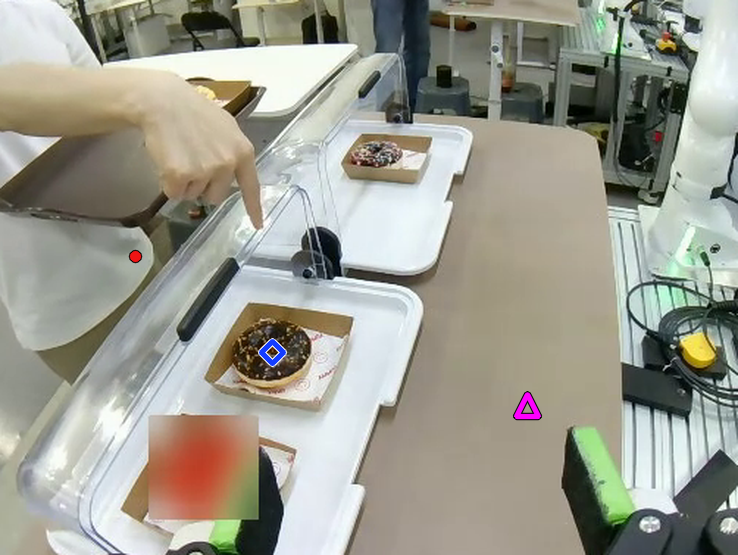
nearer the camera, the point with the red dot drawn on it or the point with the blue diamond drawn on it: the point with the blue diamond drawn on it
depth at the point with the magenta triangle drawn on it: 58.3 cm
